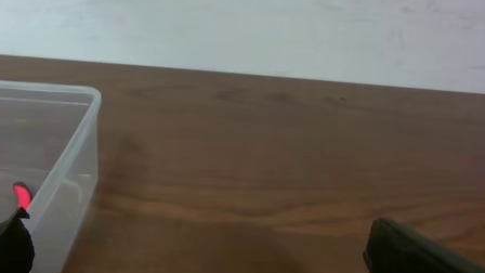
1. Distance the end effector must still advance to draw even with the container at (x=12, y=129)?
22.9 centimeters.
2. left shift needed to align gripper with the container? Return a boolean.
True
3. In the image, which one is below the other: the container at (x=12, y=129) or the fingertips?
The fingertips.
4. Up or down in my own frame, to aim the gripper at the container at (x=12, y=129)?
Down.
